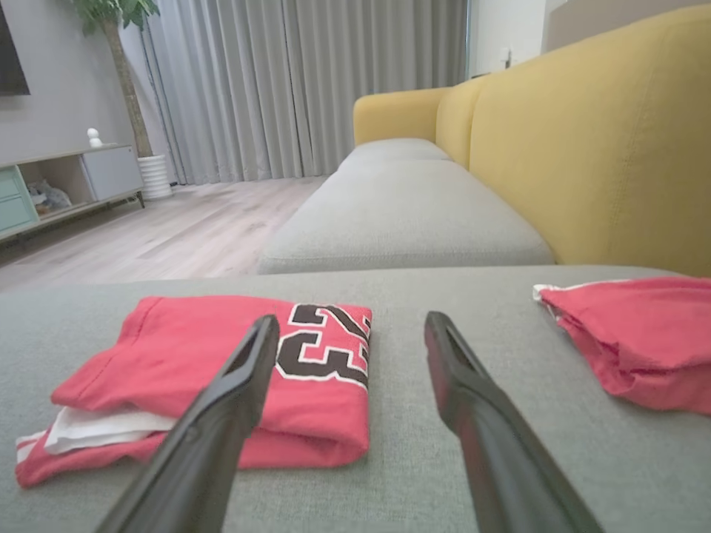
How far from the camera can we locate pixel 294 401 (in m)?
0.21

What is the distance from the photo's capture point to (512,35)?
1.92 m

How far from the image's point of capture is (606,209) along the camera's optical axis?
0.56 metres

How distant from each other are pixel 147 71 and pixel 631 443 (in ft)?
14.22

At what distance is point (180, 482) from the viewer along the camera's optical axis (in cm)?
5.6

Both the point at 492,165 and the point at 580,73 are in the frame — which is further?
the point at 492,165

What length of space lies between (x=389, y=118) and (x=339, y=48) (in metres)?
1.10

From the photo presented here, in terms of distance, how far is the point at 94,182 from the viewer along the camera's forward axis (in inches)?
94.55

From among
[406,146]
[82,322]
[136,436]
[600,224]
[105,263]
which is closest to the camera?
[136,436]

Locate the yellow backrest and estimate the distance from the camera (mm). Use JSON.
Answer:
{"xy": [613, 133], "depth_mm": 534}

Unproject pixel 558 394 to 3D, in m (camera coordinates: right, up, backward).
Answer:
(0.136, -0.086, -0.240)

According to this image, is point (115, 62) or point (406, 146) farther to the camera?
point (115, 62)

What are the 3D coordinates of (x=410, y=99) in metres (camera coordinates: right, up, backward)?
(0.374, 1.133, -2.583)

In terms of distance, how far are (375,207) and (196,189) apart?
10.735 feet

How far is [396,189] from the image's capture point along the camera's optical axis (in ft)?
3.17

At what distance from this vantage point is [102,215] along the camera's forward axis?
2.76 metres

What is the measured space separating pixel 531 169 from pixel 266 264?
60.5 centimetres

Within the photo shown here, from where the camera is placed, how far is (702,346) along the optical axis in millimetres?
218
